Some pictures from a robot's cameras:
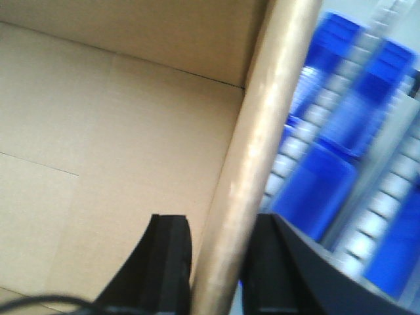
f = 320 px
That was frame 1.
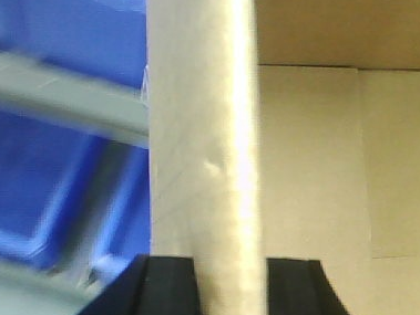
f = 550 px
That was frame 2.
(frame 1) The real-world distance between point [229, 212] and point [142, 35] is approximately 20.5 cm.
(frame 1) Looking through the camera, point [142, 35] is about 26.1 cm away.
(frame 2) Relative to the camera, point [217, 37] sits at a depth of 10.8 cm.
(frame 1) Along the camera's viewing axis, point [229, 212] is 9.8 cm out.
